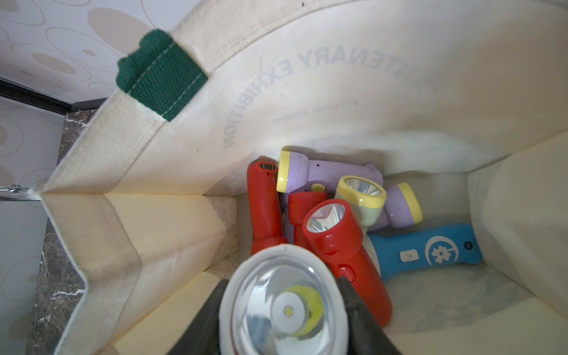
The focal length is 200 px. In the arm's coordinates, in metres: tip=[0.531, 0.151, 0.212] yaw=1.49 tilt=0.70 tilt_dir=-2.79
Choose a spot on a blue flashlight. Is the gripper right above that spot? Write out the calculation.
Blue flashlight: at (430, 251)
Going straight down, the gripper lands at: (284, 289)
Gap right in the image ≈ 0.105 m
Gap up in the image ≈ -0.004 m
Image right, in the arm's axes = (cos(yaw), sin(yaw)) = (cos(1.49), sin(1.49)) = (0.081, 0.997)
Image up, in the arm's axes = (-sin(yaw), cos(yaw)) = (-0.997, 0.081)
Move = gap right × image right + gap up × image up = 0.105 × (0.081, 0.997) + (-0.004) × (-0.997, 0.081) = (0.012, 0.104) m
New position = tip + move = (0.531, 0.151) + (0.012, 0.104) = (0.543, 0.255) m
Distance to move = √(0.012² + 0.104²) = 0.105 m
Lined up (within 0.02 m)? 0.105 ≥ 0.02, so no
